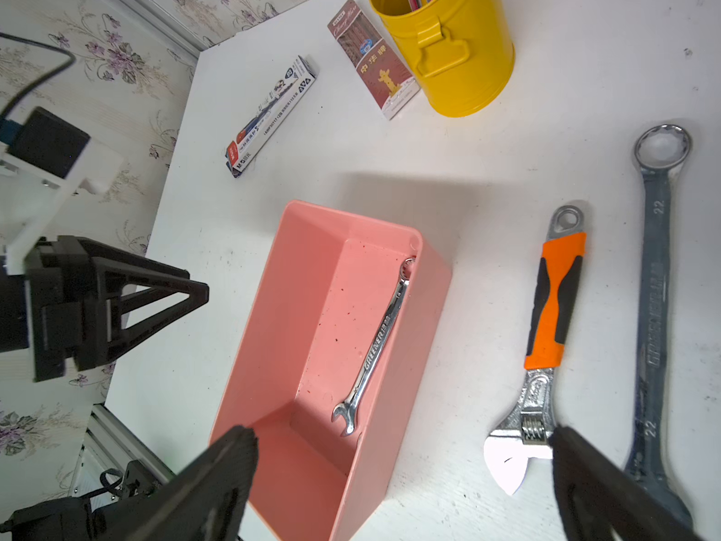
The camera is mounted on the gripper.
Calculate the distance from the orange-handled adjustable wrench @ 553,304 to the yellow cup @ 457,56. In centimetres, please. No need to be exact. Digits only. 19
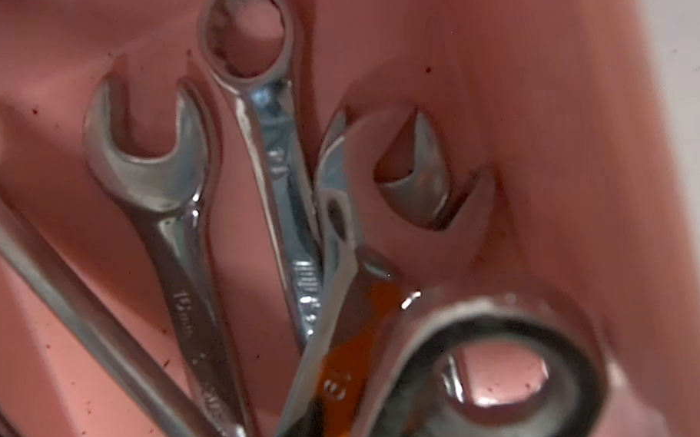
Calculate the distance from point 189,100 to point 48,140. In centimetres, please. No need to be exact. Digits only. 4
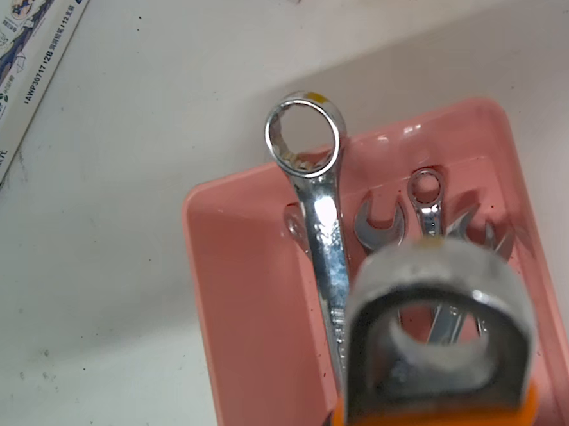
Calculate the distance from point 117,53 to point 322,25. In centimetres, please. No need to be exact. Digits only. 16
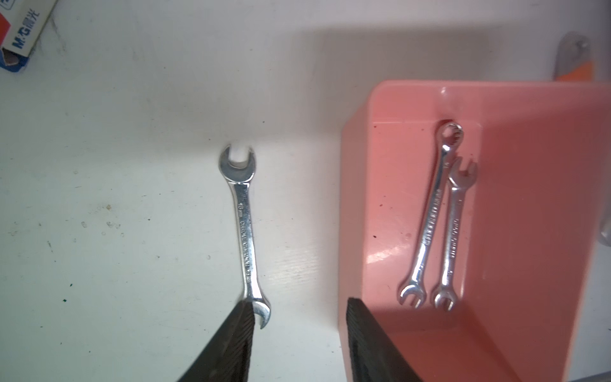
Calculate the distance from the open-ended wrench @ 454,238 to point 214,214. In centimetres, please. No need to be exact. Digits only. 24
